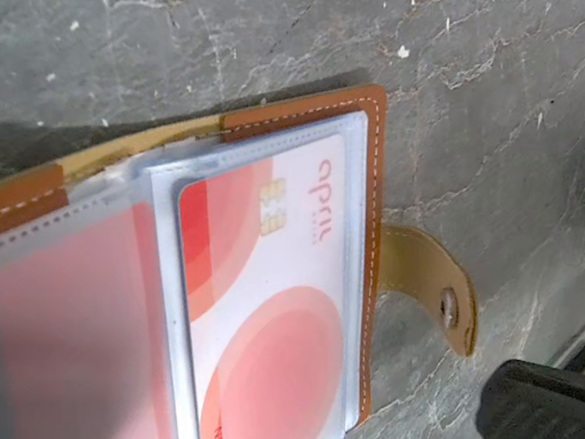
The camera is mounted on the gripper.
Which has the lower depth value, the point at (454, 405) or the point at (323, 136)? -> the point at (323, 136)
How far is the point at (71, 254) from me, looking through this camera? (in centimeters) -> ~9.2 centimeters
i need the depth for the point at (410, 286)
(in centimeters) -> ~17.8 centimeters
